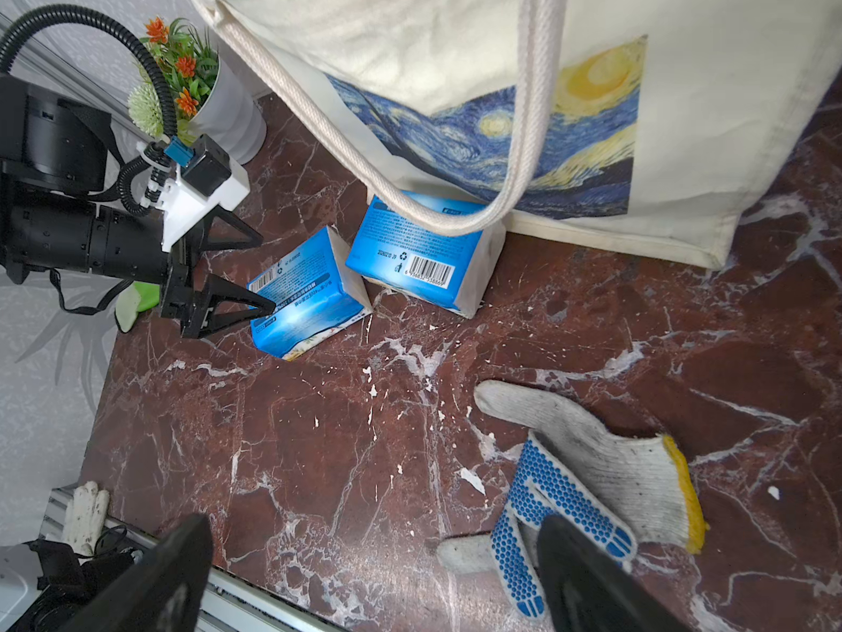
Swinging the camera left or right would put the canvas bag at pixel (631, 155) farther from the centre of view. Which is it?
left
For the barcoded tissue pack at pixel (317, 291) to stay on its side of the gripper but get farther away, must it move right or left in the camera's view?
left
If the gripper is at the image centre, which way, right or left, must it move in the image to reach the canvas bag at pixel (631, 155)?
right
